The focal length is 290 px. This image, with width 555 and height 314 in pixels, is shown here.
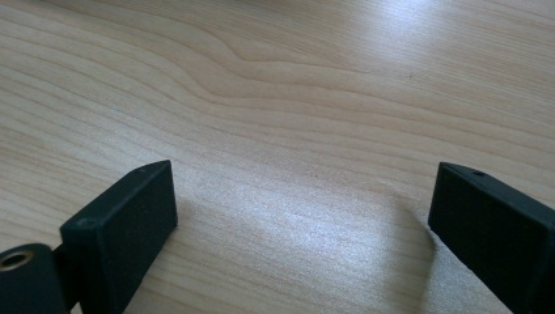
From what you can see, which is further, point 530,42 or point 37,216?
point 530,42

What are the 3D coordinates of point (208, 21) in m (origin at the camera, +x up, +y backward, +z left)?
(0.089, -0.185, 0.045)

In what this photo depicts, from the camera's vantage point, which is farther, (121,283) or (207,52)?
(207,52)

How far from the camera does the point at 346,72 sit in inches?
6.71

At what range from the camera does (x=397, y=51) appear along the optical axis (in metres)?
0.180

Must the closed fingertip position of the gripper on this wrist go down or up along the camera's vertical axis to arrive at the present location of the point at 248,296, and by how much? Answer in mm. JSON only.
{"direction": "down", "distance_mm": 50}

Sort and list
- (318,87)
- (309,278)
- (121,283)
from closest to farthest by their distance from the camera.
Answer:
(121,283), (309,278), (318,87)

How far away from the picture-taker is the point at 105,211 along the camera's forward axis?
62mm

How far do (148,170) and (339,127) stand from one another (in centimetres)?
10.2

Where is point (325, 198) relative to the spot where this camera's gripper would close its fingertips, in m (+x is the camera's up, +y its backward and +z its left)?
(-0.013, -0.023, -0.014)

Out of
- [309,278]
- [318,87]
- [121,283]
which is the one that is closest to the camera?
[121,283]

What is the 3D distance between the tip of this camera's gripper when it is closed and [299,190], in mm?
26

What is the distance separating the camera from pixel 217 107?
0.506 feet

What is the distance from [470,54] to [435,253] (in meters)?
0.133

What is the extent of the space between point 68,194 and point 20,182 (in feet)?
0.076

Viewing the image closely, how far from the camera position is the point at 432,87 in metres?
0.168

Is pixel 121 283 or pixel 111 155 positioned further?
pixel 111 155

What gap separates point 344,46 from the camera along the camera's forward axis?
0.180 m

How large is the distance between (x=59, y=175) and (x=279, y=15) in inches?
6.25

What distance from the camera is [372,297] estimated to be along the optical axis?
117 millimetres

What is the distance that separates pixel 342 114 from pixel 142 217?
0.382 ft

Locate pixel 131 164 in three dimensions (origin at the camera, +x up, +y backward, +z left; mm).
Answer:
(-3, -139, 71)

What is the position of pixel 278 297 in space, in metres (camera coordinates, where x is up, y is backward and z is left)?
(-0.057, -0.115, 0.000)

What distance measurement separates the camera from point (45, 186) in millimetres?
129

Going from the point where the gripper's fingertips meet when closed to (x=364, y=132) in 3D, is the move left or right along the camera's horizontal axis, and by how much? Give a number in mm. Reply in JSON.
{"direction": "right", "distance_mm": 37}

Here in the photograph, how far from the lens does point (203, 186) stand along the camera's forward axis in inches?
5.34

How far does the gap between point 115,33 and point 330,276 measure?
0.605 feet
